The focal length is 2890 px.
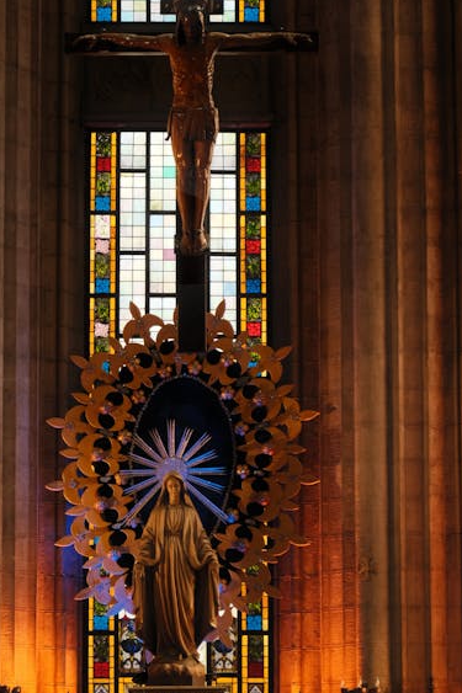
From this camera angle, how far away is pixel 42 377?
30873 mm

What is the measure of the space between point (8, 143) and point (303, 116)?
3381 mm

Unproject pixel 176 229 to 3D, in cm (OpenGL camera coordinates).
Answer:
(-56, 122, -2999)

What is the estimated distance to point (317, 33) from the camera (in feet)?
96.8

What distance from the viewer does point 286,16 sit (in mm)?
31747

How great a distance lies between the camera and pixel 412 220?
30.5 m

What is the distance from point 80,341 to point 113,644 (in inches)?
129

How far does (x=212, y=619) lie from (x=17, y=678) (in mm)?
2588

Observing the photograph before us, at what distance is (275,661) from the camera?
30.7 metres

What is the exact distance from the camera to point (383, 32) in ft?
101

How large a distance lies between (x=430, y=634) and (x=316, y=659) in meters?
1.35

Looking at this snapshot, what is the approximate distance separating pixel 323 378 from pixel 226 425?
1746 mm

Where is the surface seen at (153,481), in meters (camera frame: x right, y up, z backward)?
(-0.78, -1.36, -29.04)

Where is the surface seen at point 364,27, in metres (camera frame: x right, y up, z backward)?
(1.41, 3.39, -30.59)

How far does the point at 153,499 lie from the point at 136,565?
0.95m

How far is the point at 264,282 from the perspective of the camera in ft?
103

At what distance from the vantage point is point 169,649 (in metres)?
28.0

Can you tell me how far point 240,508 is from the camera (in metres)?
29.2
